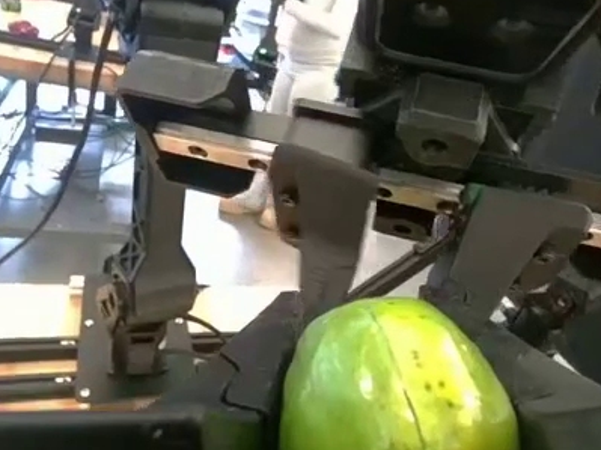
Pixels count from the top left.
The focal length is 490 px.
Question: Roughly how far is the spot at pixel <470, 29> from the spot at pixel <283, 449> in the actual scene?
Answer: around 4.3 inches

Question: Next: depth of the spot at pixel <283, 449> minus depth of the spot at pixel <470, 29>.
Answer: around -2.2 inches

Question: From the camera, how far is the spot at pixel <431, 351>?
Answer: around 2.8 inches

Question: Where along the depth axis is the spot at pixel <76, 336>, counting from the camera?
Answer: around 22.4 inches

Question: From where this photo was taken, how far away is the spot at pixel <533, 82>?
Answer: around 5.1 inches

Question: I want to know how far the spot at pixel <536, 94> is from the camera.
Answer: around 5.2 inches

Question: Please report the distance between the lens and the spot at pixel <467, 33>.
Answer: around 4.9 inches

